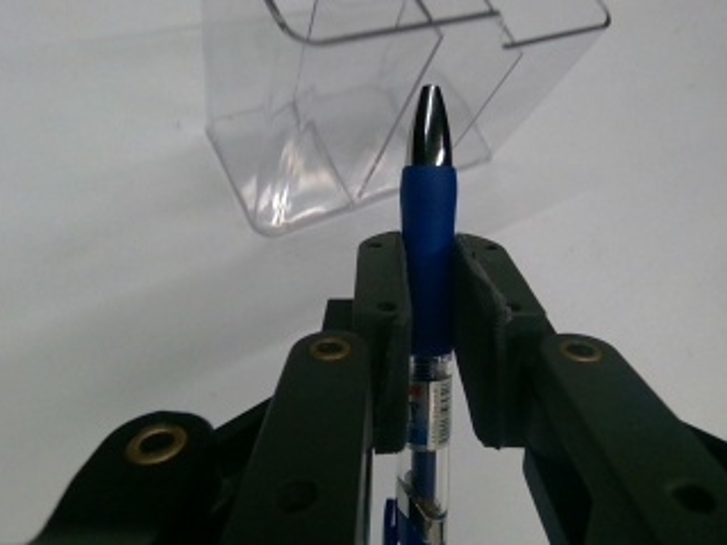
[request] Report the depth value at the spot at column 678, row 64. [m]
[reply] around 0.319 metres
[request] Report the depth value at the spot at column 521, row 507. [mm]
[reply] around 184 millimetres
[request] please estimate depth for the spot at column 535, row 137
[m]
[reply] around 0.256 metres
